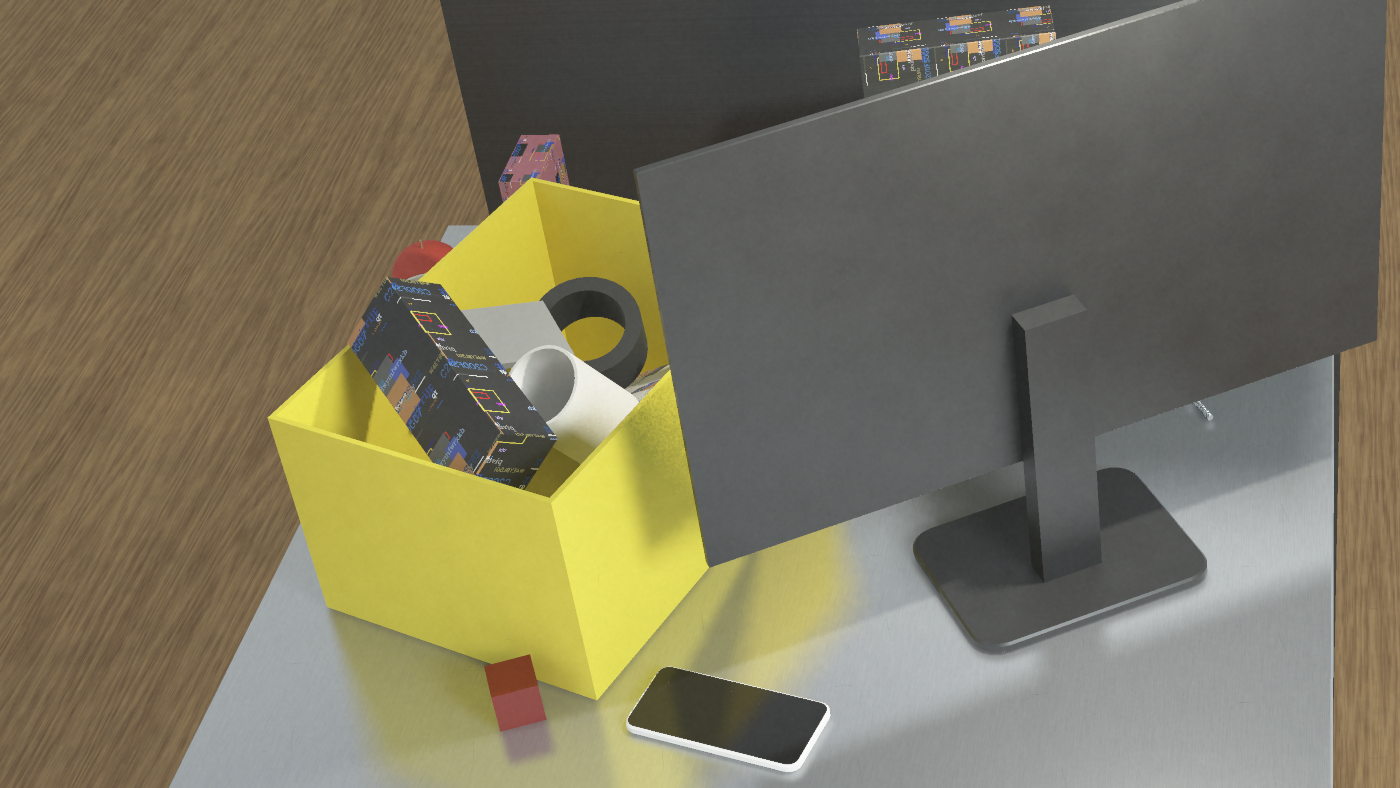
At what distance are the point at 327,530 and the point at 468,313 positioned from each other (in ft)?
0.79

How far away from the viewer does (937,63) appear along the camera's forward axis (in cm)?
225.0

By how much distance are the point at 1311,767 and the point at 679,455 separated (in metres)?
0.58

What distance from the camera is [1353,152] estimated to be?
199.4 cm

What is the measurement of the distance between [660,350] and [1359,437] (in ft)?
5.38

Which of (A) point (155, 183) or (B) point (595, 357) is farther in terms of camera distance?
(A) point (155, 183)

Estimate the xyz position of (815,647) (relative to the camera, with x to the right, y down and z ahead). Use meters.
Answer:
(0.099, 0.217, 2.097)

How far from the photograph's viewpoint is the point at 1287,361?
2097mm

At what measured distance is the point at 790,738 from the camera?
200.3cm

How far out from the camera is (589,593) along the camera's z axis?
2031 millimetres

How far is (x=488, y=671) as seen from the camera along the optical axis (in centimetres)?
207.1

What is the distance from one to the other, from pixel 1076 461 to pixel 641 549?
1.231 ft

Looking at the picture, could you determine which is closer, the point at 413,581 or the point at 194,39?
the point at 413,581

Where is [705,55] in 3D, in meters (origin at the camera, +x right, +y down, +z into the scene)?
(0.006, -0.373, 2.696)

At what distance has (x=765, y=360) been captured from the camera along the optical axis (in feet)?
6.26

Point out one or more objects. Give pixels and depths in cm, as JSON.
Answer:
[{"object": "monitor", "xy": [1020, 290], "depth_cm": 195.5}, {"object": "cube", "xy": [515, 692], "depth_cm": 204.8}]

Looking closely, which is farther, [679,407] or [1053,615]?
[1053,615]

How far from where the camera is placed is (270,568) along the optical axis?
3.78m
